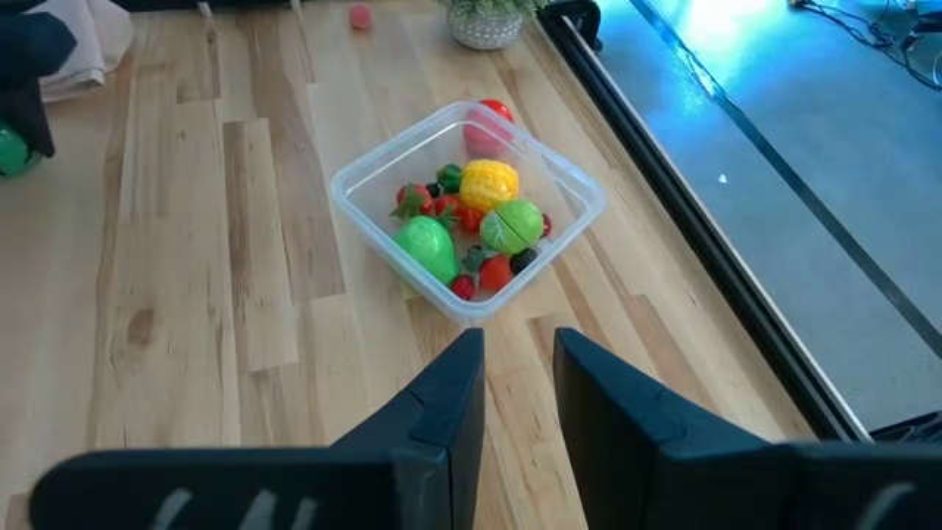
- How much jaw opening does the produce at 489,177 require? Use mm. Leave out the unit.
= 50
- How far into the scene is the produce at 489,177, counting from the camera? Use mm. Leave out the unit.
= 415
